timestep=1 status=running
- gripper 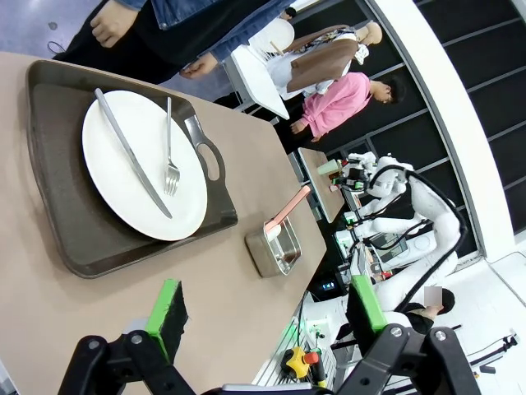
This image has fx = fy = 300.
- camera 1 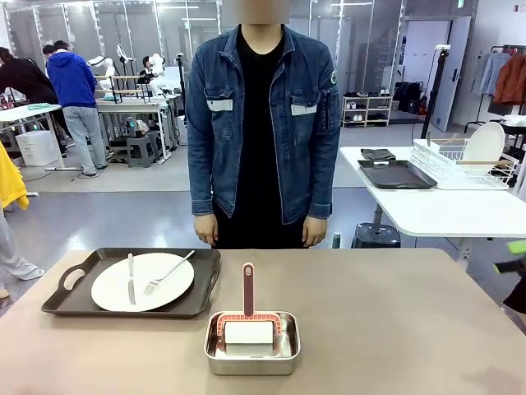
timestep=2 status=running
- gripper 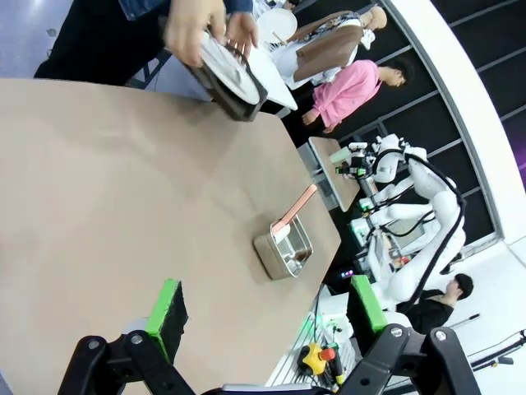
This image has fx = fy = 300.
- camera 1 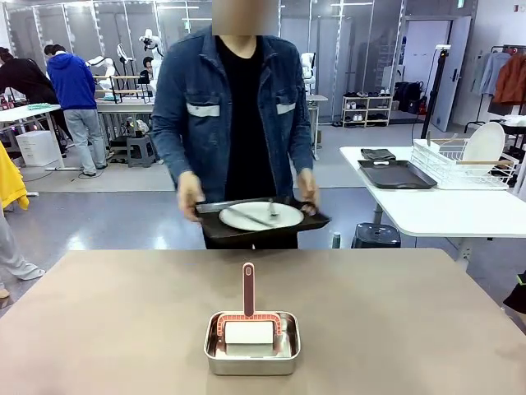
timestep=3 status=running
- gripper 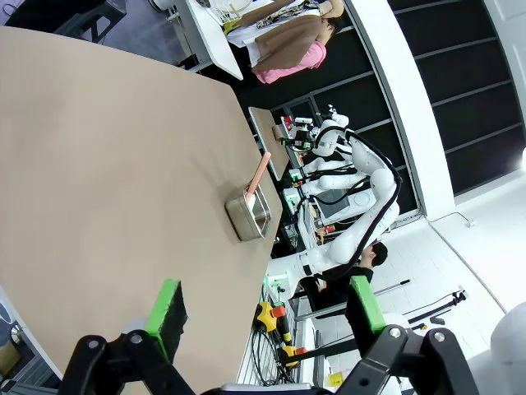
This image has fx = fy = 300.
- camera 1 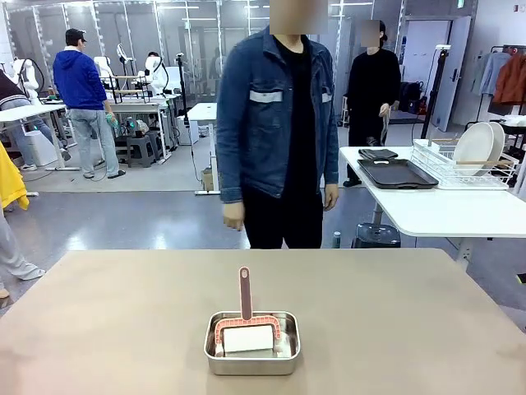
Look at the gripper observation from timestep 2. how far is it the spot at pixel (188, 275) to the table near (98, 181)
About 19.5 cm.
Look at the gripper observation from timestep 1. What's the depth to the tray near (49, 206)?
Around 26.7 cm.
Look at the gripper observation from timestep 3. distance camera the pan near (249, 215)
It's about 66.7 cm away.
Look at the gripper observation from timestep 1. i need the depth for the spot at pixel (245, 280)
It's 58.6 cm away.
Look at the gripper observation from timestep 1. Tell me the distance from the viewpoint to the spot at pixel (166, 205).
Roughly 44.6 cm.
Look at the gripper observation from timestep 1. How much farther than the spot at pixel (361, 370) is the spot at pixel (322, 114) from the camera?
It's 193.0 cm farther away.
